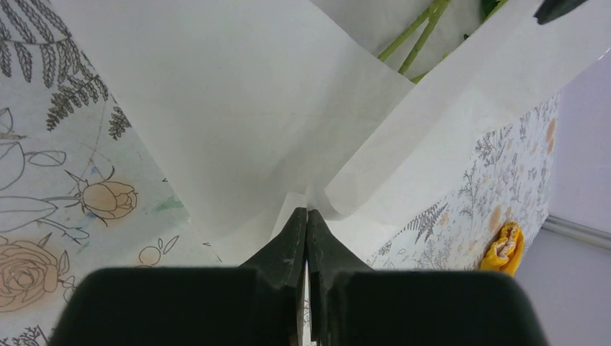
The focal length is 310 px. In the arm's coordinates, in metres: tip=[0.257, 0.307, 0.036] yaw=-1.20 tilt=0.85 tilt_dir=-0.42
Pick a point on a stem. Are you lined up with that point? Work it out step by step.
Stem: pixel (410, 59)
Spot straight below the gripper: (269, 194)
Gap right in the picture ~ 0.118 m
Gap up in the picture ~ 0.074 m
Picture right, in the arm's axes = (cos(yaw), sin(yaw)) = (cos(-1.20), sin(-1.20)) = (0.362, -0.932)
Picture up, in the arm's axes = (-sin(yaw), cos(yaw)) = (0.932, 0.362)
Move = gap right * picture right + gap up * picture up = 0.118 * (0.362, -0.932) + 0.074 * (0.932, 0.362) = (0.112, -0.083) m
Target = tip + move = (0.257, 0.307) + (0.112, -0.083) = (0.369, 0.224) m
Distance to move = sqrt(0.112**2 + (-0.083)**2) = 0.139 m
Lined up (within 0.02 m)? 0.139 >= 0.02, so no
